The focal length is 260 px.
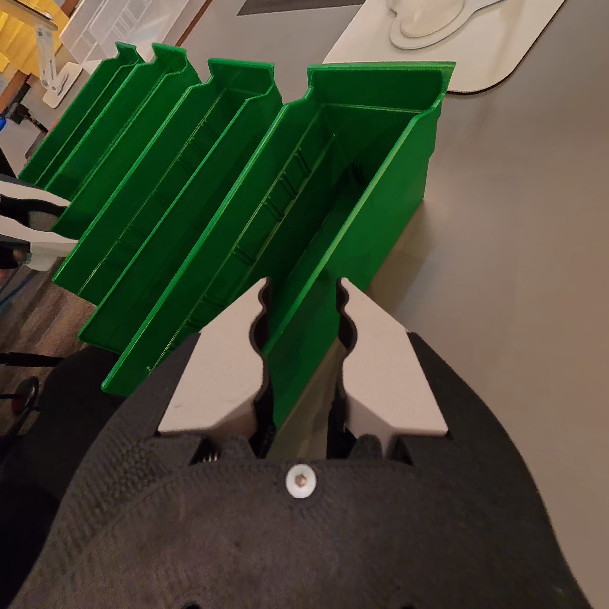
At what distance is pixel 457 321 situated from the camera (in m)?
0.19

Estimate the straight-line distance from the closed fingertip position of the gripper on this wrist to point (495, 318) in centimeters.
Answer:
14.2

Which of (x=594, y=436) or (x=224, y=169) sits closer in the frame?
(x=594, y=436)

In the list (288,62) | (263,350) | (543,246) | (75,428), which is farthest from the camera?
(288,62)

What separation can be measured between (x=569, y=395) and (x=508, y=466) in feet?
0.51

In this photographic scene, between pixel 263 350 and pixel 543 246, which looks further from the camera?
pixel 543 246

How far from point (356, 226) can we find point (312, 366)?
0.367 feet

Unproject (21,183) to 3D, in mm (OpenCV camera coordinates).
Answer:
(-320, -137, 289)

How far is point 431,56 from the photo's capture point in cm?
26.8

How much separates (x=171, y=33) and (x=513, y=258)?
0.86 m

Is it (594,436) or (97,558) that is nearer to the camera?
(97,558)

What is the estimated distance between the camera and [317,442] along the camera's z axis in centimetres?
20.8

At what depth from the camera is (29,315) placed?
2023 mm

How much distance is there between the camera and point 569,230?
17.9 cm

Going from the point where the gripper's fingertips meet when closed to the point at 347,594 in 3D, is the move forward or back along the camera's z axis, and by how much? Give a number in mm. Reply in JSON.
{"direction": "back", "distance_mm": 115}

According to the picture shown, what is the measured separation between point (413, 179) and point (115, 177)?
1.109 ft

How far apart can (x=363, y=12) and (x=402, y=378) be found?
0.48 metres

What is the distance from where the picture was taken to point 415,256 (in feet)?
0.72

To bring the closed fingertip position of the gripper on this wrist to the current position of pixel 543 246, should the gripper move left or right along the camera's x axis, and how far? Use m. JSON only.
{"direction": "right", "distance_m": 0.170}

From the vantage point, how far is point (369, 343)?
0.09 metres

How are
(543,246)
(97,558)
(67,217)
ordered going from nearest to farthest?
(97,558) < (543,246) < (67,217)

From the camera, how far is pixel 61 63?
976 millimetres

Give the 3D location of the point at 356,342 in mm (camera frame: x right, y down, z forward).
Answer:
(18, 13, 90)

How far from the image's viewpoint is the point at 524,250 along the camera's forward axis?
0.614 ft

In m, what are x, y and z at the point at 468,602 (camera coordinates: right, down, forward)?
(0.024, 0.043, 0.037)

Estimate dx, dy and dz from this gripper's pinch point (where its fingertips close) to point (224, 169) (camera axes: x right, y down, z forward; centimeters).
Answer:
(-7.2, -10.5, 7.5)

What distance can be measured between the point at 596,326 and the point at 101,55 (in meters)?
1.09
